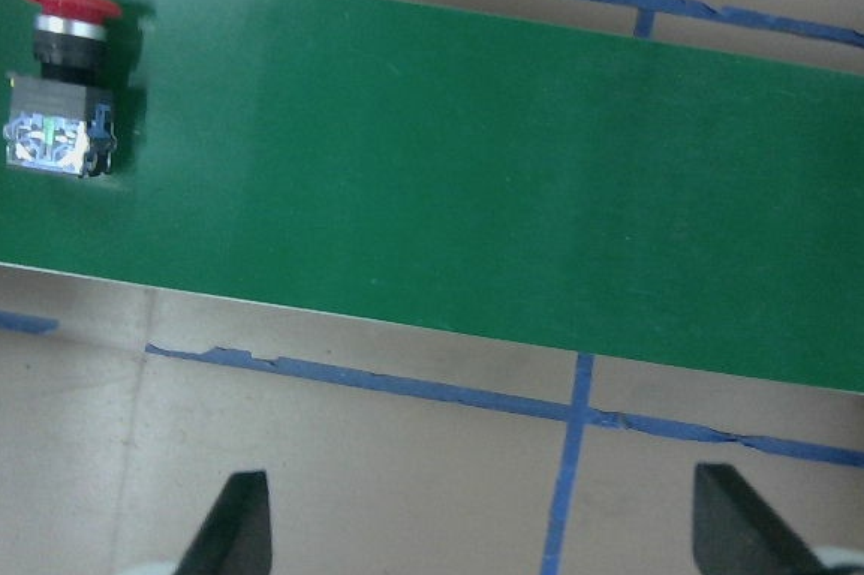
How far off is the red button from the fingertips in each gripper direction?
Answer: 174mm to the left, 142mm up, 164mm forward
